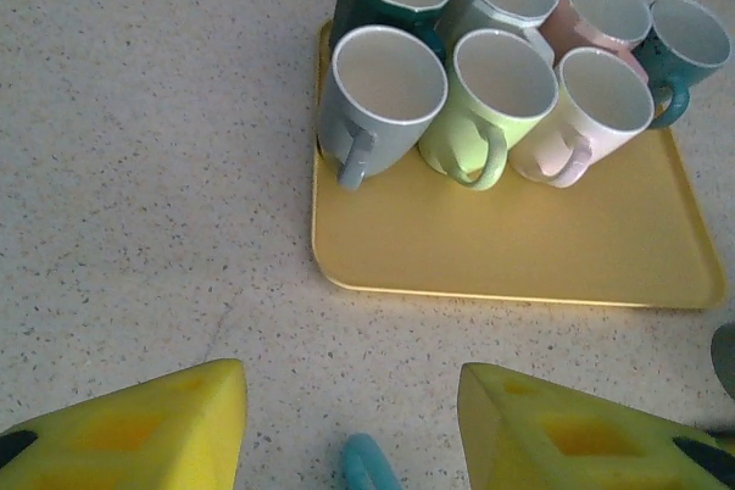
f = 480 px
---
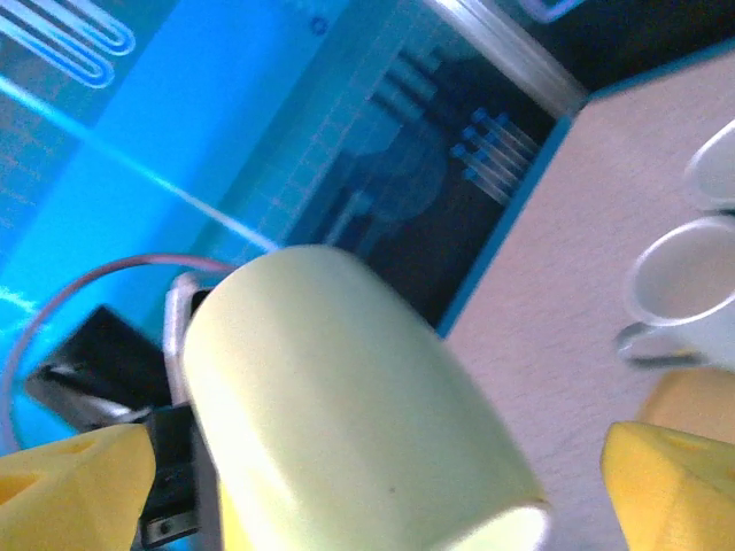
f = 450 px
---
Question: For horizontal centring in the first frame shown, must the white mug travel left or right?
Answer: Left.

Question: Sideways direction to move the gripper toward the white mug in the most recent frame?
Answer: Right.

